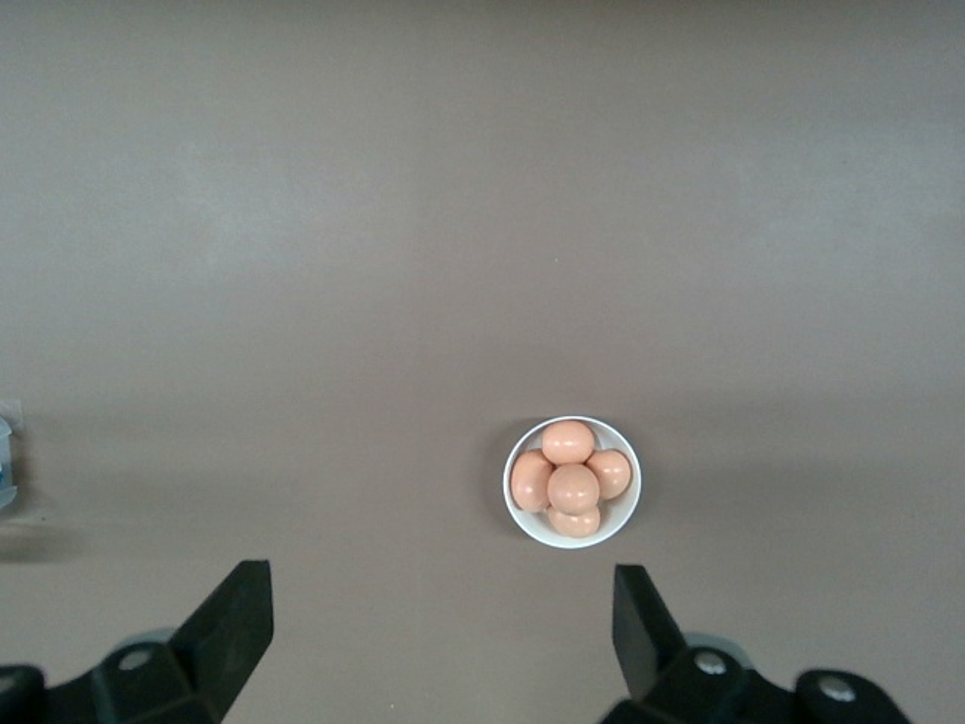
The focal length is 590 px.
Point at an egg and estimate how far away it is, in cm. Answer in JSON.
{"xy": [567, 441], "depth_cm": 49.6}
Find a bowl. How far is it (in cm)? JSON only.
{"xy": [614, 512], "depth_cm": 51.5}
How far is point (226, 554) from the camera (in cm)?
56.4
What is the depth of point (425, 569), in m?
0.564
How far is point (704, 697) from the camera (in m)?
0.095
